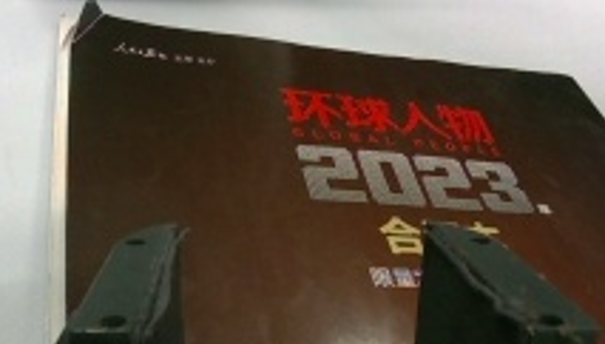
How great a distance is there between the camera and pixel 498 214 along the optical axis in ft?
0.652

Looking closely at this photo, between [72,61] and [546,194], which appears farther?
[546,194]

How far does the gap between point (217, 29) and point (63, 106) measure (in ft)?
0.257

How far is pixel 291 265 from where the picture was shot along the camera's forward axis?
15.7cm

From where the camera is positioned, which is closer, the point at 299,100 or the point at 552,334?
the point at 552,334

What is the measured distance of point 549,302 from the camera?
0.078 meters

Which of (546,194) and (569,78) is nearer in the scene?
(546,194)

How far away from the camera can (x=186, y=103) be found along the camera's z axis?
0.191 meters

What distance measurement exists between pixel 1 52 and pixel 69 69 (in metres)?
0.024

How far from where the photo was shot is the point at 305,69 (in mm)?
224

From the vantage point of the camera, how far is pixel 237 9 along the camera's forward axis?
0.249 metres

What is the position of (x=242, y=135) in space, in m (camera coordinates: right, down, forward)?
(-0.018, -0.011, 0.188)

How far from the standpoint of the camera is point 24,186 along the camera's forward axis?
154 millimetres

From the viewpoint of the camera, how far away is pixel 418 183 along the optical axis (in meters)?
0.197

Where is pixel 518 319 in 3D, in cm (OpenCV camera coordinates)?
(2.5, 1.8, 7.4)

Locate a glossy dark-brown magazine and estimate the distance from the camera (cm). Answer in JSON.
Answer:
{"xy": [390, 260], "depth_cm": 17.0}

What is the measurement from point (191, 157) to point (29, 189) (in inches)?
1.76

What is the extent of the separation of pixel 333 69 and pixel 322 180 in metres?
0.060
